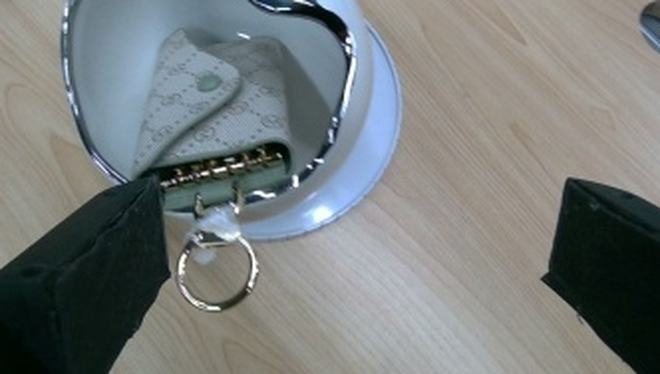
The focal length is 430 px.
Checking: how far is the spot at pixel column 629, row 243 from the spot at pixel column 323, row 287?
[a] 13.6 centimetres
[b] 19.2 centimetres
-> b
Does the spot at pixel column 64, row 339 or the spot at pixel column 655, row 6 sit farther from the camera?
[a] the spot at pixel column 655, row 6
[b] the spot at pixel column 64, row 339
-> a
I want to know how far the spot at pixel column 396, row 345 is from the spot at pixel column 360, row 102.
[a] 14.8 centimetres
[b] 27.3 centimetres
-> a
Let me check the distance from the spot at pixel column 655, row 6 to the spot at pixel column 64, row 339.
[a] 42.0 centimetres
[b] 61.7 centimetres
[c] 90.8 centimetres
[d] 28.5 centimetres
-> a
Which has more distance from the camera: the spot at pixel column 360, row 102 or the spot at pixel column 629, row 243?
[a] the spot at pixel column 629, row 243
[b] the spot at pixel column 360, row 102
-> b
